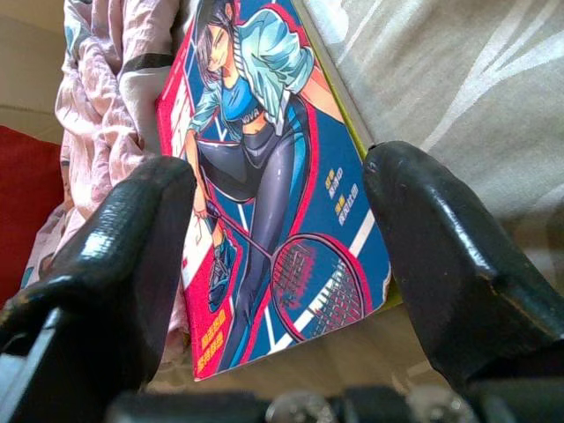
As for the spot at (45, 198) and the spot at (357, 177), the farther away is the spot at (45, 198).
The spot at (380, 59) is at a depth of 124 mm.
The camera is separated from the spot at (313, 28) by 153 mm.
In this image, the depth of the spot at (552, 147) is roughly 82 mm.
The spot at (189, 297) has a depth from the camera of 218 mm.
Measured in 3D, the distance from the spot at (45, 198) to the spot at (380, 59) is 944 mm.
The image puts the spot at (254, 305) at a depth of 164 mm.
